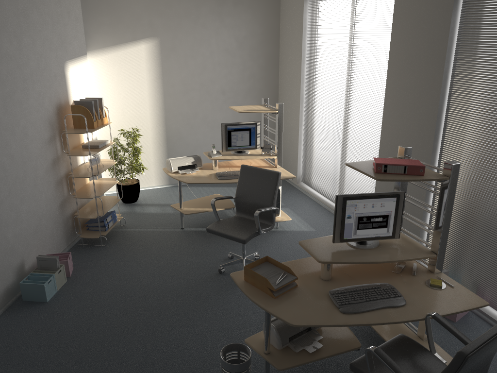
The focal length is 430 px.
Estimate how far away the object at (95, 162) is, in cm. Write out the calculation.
Edges: (92, 154), (92, 169)
Actual size ≈ 16.7 cm
Size in pixels = 169 − 154 = 15 px
Depth = focal length × actual size / size in pixels = 430 × 16.7 / 15 = 478.7 cm
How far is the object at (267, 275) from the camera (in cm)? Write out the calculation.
Edges: (244, 267), (297, 278)
Actual size ≈ 37.5 cm
Size in pixels = √((297 − 244)² + (278 − 267)²) = 54 px
Depth = focal length × actual size / size in pixels = 430 × 37.5 / 54 = 298.6 cm
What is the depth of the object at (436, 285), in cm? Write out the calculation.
Edges: (425, 282), (446, 285)
Actual size ≈ 14.6 cm
Size in pixels = √((446 − 425)² + (285 − 282)²) = 21 px
Depth = focal length × actual size / size in pixels = 430 × 14.6 / 21 = 299.0 cm
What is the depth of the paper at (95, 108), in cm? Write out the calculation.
Edges: (82, 98), (101, 118)
Actual size ≈ 31.7 cm
Size in pixels = √((101 − 82)² + (118 − 98)²) = 28 px
Depth = focal length × actual size / size in pixels = 430 × 31.7 / 28 = 486.8 cm
